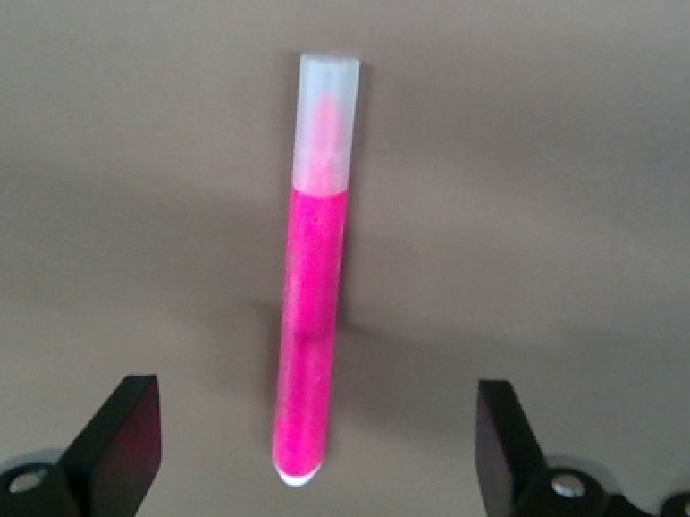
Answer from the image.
How far away along the pointing direction is the magenta pen seen at <310, 297> from the gripper fingertips?
A: 3 centimetres B: 6 centimetres
A
